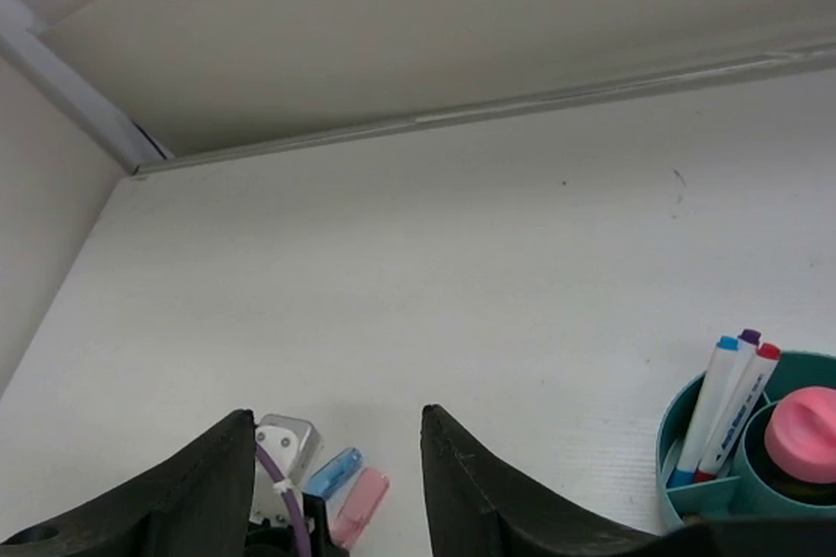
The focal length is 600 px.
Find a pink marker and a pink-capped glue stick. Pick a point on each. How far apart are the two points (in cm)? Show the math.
Pink marker: pixel (360, 506), depth ≈ 51.7 cm
Pink-capped glue stick: pixel (799, 428), depth ≈ 29.3 cm
Difference in the image plane ≈ 24.0 cm
Depth difference = 51.7 − 29.3 = 22.4 cm
Distance = √(difference in the image plane² + depth difference²) = √(24.0² + 22.4²) = 32.8 cm
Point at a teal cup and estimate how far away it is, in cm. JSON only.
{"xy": [716, 487], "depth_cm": 35.0}
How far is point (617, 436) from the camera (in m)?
0.472
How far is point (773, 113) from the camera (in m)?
0.563
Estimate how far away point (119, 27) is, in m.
0.806
